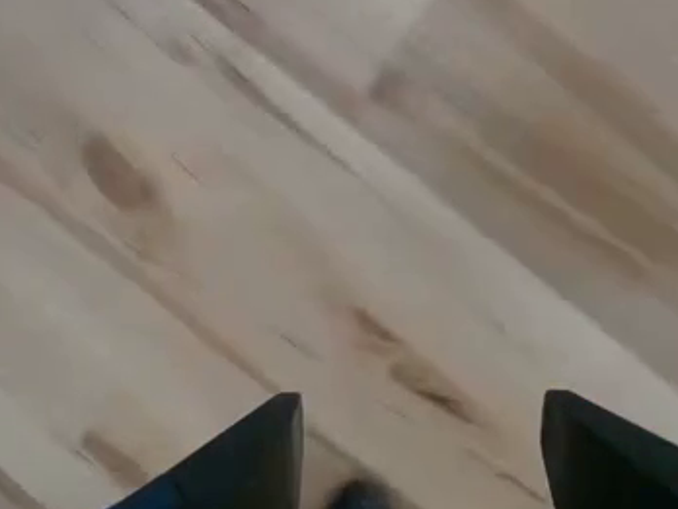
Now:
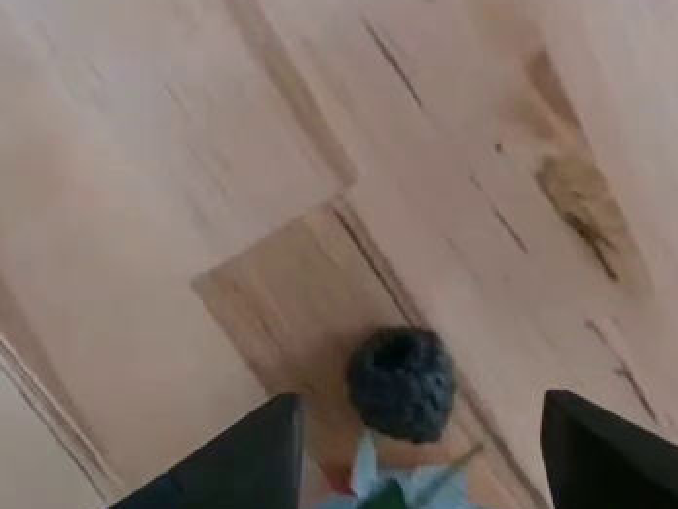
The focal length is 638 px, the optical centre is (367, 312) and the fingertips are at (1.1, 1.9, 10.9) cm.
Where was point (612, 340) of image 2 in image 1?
[485, 457]
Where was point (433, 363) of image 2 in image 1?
[376, 499]
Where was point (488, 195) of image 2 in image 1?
[367, 392]
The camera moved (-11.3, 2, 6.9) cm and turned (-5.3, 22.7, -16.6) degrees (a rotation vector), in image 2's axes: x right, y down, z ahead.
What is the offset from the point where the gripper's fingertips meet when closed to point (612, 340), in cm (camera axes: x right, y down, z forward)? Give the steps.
Same point in image 1: (485, 457)
Lens distortion: small
Corrected for the turn = (485, 457) rotated by (5.3, -22.7, 16.6) degrees = (194, 389)
Parallax in x = 194 - 612 = -418 px
Pixels from centre = 194 - 367 = -173 px
Depth = (focal length × move right - pixels from centre × move ahead) / parallax = (638 × (-11.3) - (-173) × 6.9) / (-418) = (-7209.4 - (-1193.7)) / (-418) = -6015.7 / (-418) = 14.4 cm
Right of the camera = (x - centre x) × depth / focal length = (612 - 367) × 14.4 / 638 = 5.5 cm
Down from the camera = (y - centre y) × depth / focal length = (340 - 312) × 14.4 / 638 = 0.6 cm
Offset = (right, down, depth) - fingertips = (5.5, 0.6, 14.4) - (1.1, 1.9, 10.9) = (4.4, -1.3, 3.5) cm
Between the fingers? no
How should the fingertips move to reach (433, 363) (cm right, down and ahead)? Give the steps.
Same point in image 1: (376, 499)
Lens distortion: small
Corrected for the turn = (376, 499) rotated by (5.3, -22.7, 16.6) degrees = (66, 407)
Parallax in x = 66 - 433 = -367 px
Pixels from centre = 66 - 367 = -301 px
Depth = (focal length × move right - pixels from centre × move ahead) / parallax = (638 × (-11.3) - (-301) × 6.9) / (-367) = (-7209.4 - (-2076.9)) / (-367) = -5132.5 / (-367) = 14.0 cm
Right of the camera = (x - centre x) × depth / focal length = (433 - 367) × 14.0 / 638 = 1.4 cm
Down from the camera = (y - centre y) × depth / focal length = (363 - 312) × 14.0 / 638 = 1.1 cm
Offset = (right, down, depth) - fingertips = (1.4, 1.1, 14.0) - (1.1, 1.9, 10.9) = (0.3, -0.8, 3.1) cm
Between the fingers? no
